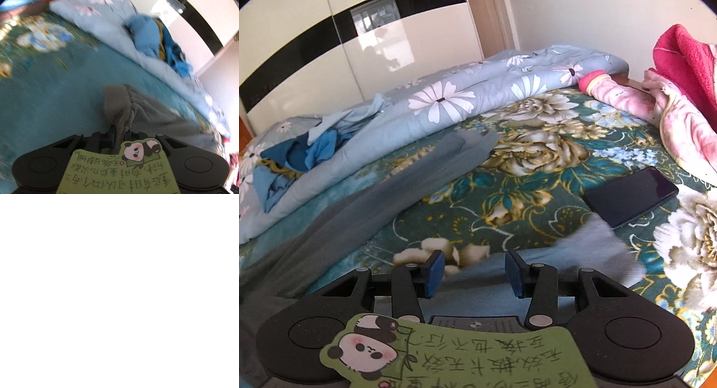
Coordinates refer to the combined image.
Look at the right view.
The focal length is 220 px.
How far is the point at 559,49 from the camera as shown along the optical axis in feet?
2.503

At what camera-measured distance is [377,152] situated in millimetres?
559

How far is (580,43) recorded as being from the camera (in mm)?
1722

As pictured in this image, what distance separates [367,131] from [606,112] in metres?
0.644

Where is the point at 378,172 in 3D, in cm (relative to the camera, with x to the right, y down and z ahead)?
(-24.4, -8.0, 52.3)

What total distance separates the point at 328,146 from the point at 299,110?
1348 mm

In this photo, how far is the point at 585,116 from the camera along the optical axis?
0.470m

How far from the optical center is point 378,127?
568 mm

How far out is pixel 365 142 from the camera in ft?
1.791

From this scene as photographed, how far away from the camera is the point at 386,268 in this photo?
29.6 cm

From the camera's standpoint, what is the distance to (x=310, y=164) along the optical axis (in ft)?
1.827

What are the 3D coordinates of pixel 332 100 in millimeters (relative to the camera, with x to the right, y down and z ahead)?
(-1142, -829, 1386)

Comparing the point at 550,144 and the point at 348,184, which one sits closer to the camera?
the point at 550,144

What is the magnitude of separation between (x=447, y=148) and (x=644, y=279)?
1.517 feet

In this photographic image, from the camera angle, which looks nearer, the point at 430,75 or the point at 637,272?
the point at 637,272

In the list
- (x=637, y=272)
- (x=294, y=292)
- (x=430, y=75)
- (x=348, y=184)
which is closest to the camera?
(x=637, y=272)

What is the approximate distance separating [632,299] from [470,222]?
0.886 feet
